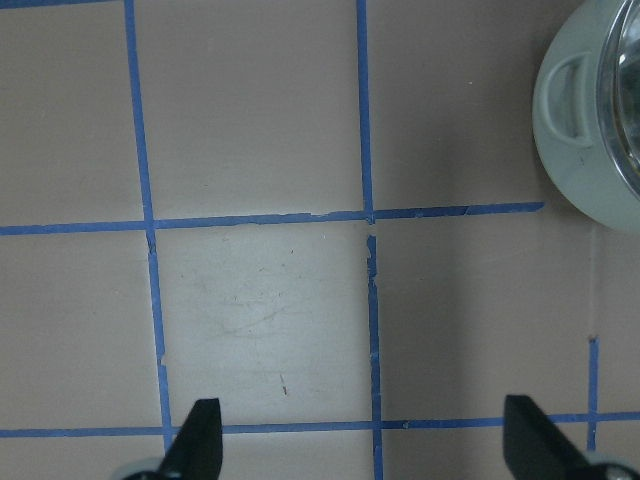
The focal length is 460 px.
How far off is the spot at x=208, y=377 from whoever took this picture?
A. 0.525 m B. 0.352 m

A.

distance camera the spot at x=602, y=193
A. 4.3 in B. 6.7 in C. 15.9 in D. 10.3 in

C.

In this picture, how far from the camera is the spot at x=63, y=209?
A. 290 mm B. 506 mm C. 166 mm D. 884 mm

B.

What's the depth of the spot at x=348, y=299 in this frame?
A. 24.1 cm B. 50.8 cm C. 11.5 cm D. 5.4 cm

B.

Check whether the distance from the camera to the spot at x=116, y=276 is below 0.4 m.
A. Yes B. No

B.

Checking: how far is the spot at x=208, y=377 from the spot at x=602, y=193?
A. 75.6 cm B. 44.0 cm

B.

